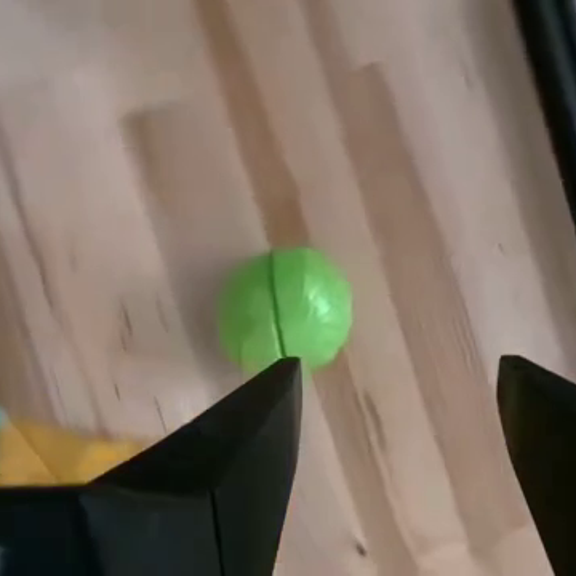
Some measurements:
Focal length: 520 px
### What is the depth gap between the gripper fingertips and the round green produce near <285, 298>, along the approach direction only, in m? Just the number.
0.080

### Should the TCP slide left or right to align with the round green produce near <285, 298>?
left

